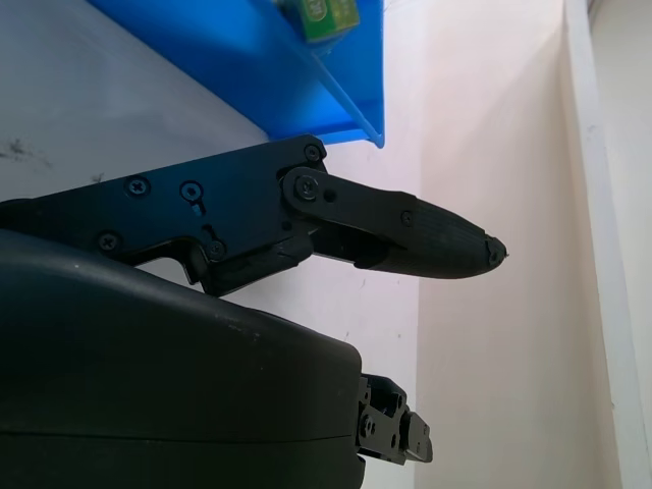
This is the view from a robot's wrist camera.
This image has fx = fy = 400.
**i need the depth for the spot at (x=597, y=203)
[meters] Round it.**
0.50 m

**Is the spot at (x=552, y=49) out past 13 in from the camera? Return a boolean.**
true

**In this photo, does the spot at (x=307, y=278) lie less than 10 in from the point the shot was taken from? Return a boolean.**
false

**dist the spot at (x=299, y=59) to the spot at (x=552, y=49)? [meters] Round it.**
0.64 m

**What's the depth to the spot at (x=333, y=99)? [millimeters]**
236 mm

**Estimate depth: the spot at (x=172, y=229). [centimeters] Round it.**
7 cm

